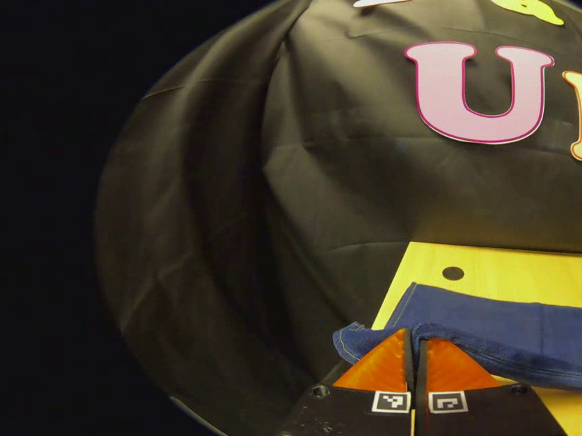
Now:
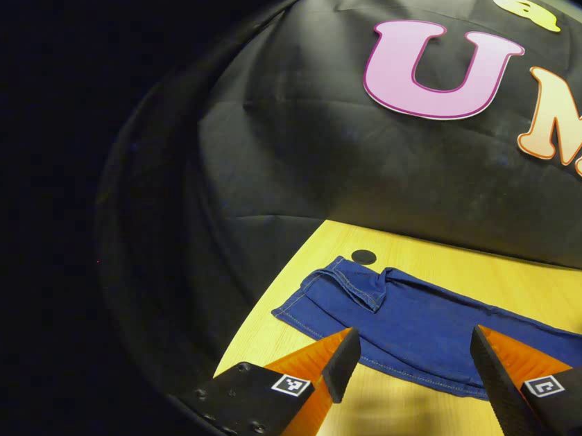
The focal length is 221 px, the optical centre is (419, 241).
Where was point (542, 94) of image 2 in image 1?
[581, 99]
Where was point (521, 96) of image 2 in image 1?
[561, 104]
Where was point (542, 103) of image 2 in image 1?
out of view
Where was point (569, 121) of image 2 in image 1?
out of view
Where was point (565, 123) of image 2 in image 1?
out of view
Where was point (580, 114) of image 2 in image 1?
out of view
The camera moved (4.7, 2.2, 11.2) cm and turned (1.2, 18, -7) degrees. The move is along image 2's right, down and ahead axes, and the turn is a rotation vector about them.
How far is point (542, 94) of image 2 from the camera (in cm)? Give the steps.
Same point in image 1: (581, 99)
Lens distortion: too large to triangulate
Estimated depth ≈ 32.2 cm
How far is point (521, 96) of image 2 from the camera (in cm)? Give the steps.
Same point in image 1: (561, 104)
Lens distortion: too large to triangulate
Estimated depth ≈ 33.1 cm
